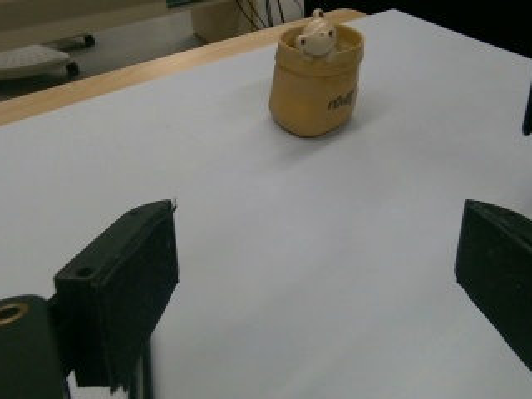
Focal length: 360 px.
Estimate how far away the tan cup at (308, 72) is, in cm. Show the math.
True size: about 7.6 cm
Opposite edges: (275, 67), (359, 80)
Size in pixels = sqrt((359 - 275)^2 + (80 - 67)^2) = 85 px
Distance = focal length * true size / size in pixels = 360 * 7.6 / 85 = 32.2 cm
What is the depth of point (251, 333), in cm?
20.5
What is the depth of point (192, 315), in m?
0.21
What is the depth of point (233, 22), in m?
1.66
